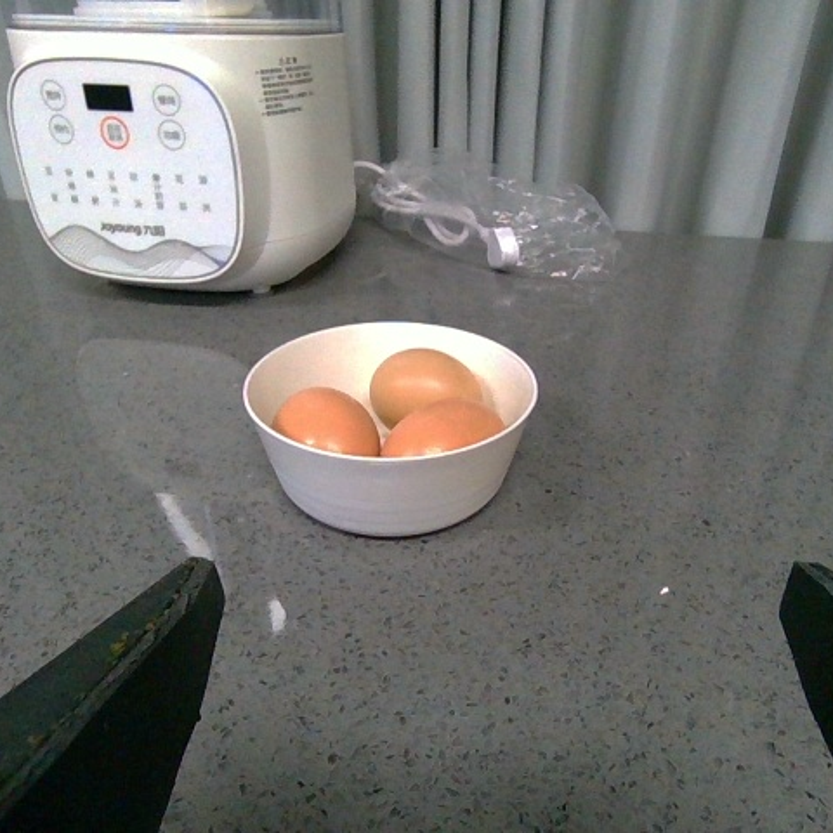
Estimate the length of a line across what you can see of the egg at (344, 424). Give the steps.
True size ≈ 4.2 cm
Endpoints: (282, 404), (379, 436)
Size in pixels = √((379 - 282)² + (436 - 404)²) = 102 px
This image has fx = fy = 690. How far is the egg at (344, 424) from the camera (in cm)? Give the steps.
Depth = focal length · true size / size in pixels = 690 · 4.2 / 102 = 28.4 cm
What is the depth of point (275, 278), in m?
0.49
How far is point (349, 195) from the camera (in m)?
0.55
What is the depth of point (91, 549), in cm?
26.5
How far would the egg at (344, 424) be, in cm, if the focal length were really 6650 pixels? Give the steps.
Depth = focal length · true size / size in pixels = 6650 · 4.2 / 102 = 273.8 cm
